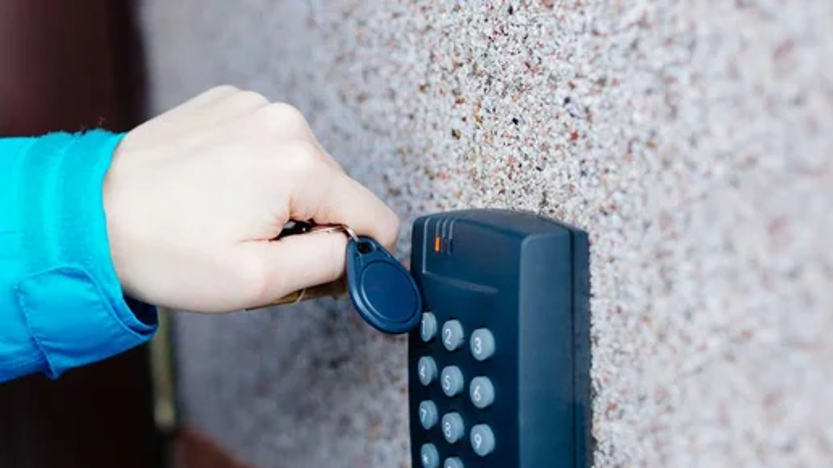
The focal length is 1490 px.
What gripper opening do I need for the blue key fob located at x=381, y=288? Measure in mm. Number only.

24

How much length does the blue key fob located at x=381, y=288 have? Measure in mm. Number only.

41

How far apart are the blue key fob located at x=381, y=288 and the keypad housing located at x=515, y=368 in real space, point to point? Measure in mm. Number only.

73

